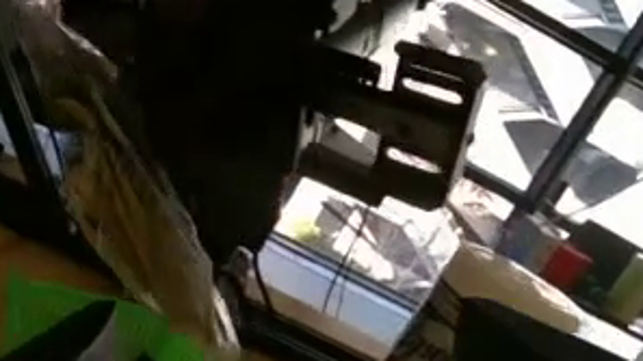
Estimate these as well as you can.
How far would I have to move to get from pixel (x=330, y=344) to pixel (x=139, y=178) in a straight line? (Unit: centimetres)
54.4
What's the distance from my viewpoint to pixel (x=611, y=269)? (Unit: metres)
2.397
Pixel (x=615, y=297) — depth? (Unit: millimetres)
2368
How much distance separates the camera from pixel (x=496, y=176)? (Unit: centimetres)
364.4
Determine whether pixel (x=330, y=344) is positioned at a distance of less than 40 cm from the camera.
No
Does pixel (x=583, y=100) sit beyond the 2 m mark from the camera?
Yes
